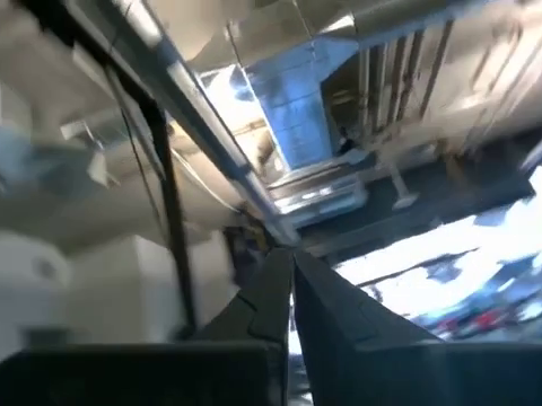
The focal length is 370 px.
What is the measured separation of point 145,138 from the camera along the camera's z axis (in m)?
1.000

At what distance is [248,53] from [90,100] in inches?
43.59

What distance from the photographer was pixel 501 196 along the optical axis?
4.826m

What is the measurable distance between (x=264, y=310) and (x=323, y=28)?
2375 mm

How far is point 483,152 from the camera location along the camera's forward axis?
16.617ft

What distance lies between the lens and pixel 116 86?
3.056 ft

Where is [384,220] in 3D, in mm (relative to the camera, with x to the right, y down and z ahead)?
(1551, 240, 5062)

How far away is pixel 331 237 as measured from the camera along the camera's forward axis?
5141 mm

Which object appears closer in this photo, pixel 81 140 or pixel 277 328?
pixel 277 328

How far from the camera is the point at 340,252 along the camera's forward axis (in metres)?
5.059

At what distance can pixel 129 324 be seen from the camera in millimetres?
3901

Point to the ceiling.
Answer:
[215,205]

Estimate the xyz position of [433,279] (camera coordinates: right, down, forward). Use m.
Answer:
(2.083, 0.981, 4.755)

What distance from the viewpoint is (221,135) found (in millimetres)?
2386

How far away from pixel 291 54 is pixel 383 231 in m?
3.350

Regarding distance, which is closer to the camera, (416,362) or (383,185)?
(416,362)

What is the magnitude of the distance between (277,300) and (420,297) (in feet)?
16.991

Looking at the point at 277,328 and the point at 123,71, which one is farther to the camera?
the point at 123,71
